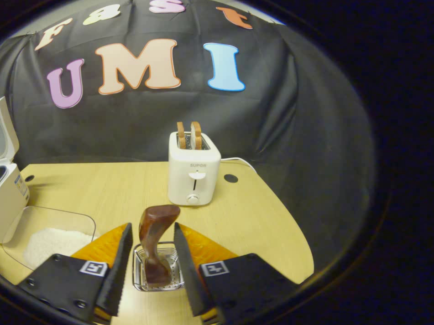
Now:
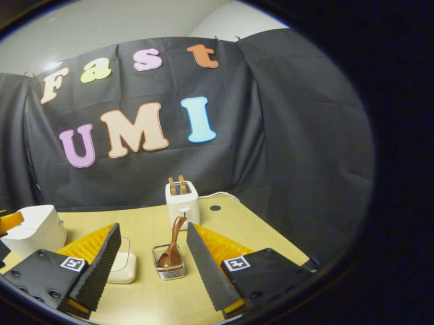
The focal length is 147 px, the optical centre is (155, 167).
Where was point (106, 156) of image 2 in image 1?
[96, 93]
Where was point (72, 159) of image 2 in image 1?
[57, 99]
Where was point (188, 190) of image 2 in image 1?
[204, 145]
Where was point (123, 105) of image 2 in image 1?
[128, 40]
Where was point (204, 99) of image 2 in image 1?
[234, 48]
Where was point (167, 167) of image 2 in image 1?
[176, 112]
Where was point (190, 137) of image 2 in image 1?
[211, 82]
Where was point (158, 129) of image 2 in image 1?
[169, 66]
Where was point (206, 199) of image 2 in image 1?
[220, 163]
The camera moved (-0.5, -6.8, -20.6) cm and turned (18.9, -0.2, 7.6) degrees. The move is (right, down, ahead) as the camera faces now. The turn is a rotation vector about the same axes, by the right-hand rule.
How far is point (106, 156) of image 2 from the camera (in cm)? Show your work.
Same point in image 1: (96, 93)
Lens distortion: too large to triangulate
Estimated depth ≈ 85.2 cm
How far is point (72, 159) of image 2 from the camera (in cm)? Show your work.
Same point in image 1: (57, 99)
Lens distortion: too large to triangulate
Estimated depth ≈ 86.0 cm
